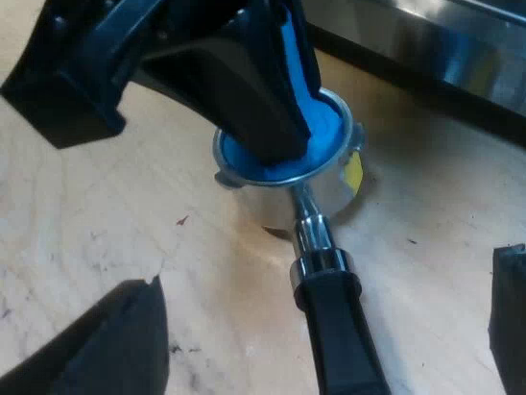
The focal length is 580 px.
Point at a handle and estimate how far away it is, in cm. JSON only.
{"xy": [348, 368], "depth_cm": 19.2}
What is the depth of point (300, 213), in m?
0.236
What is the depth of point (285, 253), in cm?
25.2
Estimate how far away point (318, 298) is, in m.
0.210
